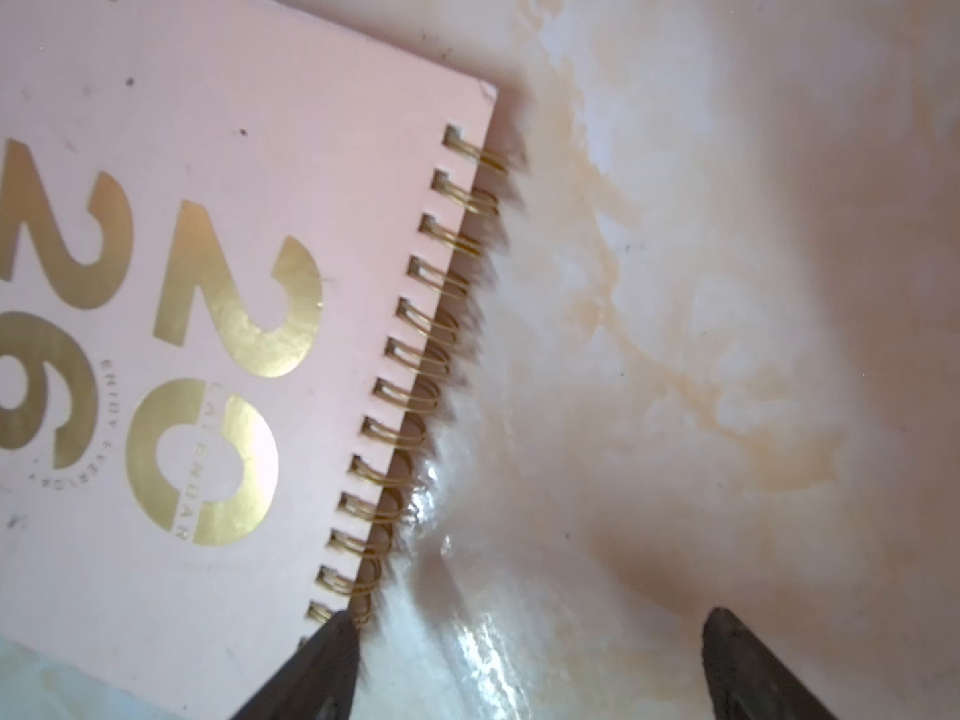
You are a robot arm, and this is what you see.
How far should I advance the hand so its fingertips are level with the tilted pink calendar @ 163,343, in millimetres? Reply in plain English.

The along-axis distance from the fingertips to the tilted pink calendar @ 163,343 works out to 35 millimetres.

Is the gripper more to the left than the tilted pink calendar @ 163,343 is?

No.

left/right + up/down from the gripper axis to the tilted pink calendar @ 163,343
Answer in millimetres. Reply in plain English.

To center the tilted pink calendar @ 163,343 on the tool axis, the gripper moves 86 millimetres left and 50 millimetres up.

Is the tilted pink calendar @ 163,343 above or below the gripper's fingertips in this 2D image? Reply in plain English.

The tilted pink calendar @ 163,343 appears above the gripper's fingertips in the 2D image.

